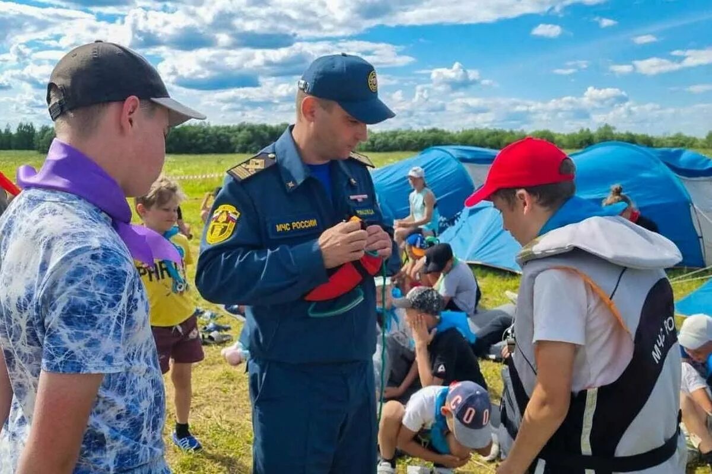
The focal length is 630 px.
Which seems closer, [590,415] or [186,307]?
[590,415]

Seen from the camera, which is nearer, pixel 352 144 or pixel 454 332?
pixel 352 144

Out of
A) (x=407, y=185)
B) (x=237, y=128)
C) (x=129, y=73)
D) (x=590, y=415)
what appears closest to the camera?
(x=129, y=73)

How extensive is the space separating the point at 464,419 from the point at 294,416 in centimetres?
158

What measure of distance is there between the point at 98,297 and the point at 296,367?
1.26 meters

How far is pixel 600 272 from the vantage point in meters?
1.85

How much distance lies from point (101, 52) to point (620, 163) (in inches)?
391

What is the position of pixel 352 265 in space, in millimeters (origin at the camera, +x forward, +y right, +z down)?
(2346, -12, 108)

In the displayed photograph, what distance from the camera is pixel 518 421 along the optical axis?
6.89ft

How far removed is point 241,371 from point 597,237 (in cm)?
462

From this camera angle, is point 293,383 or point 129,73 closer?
point 129,73

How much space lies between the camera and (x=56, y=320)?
1.21 meters

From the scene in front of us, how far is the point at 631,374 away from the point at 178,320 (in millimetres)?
2983

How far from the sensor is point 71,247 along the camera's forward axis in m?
1.22

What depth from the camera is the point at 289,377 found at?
2389 mm

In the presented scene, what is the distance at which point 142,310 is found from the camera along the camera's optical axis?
4.45ft

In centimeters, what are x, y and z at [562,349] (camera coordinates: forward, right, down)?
(183, 60, 33)

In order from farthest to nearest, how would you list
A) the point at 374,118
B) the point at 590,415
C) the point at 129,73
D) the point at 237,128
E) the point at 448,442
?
the point at 237,128 > the point at 448,442 > the point at 374,118 > the point at 590,415 > the point at 129,73

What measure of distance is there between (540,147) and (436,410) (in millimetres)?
2243

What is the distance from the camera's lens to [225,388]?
5539 mm

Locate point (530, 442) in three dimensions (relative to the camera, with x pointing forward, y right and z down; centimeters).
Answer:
(194, 54, 64)

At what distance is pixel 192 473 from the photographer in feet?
13.5

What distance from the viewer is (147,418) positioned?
1.42m
